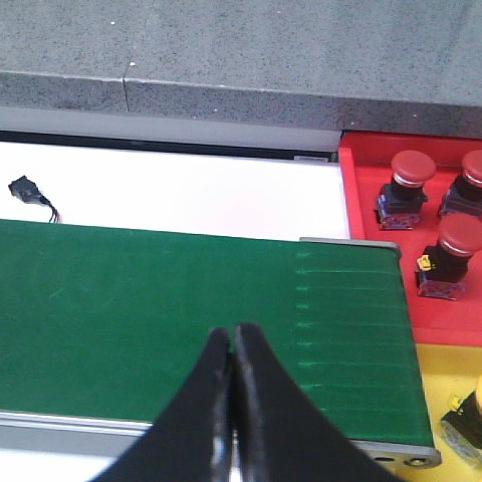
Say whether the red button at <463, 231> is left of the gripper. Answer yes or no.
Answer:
No.
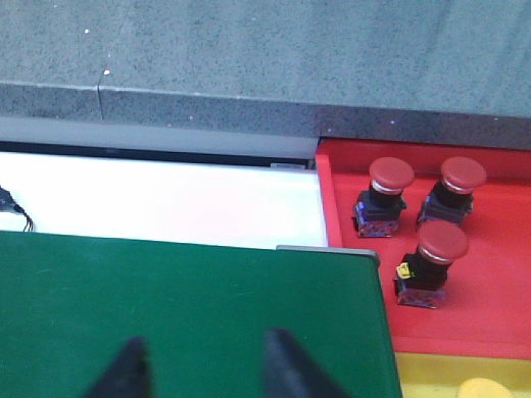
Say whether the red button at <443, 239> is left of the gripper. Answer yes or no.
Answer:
No.
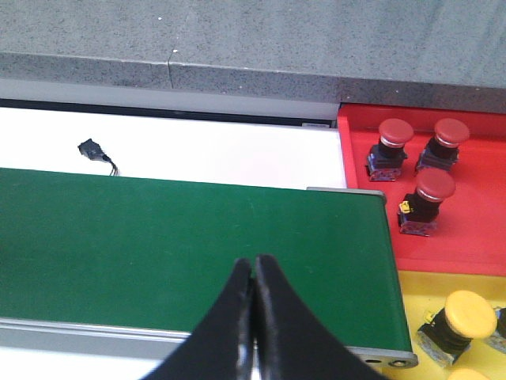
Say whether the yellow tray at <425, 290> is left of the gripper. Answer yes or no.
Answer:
No.
